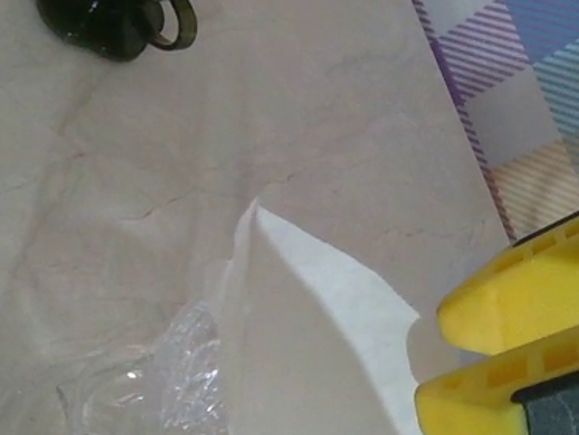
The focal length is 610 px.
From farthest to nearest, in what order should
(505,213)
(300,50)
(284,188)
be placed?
(505,213), (300,50), (284,188)

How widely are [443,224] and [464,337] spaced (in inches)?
16.79

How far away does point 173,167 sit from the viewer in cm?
41.1

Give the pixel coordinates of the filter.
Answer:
(346,420)

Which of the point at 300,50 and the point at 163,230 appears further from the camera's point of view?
the point at 300,50

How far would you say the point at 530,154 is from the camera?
720 millimetres

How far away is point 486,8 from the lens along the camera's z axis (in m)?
0.74

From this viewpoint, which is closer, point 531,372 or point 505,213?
point 531,372

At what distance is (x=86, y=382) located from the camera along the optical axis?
1.038 ft

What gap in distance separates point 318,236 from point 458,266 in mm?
192

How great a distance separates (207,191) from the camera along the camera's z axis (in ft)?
1.39

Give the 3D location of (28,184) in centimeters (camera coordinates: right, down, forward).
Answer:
(-14.7, -1.9, 33.8)

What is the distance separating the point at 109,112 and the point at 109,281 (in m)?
0.11

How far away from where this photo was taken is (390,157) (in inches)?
23.27

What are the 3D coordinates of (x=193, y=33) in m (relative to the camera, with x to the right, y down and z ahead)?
(-0.057, -0.108, 0.367)

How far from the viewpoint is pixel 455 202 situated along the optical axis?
0.65 meters

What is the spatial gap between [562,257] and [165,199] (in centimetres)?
26.9

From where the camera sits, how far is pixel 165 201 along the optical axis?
0.40 metres
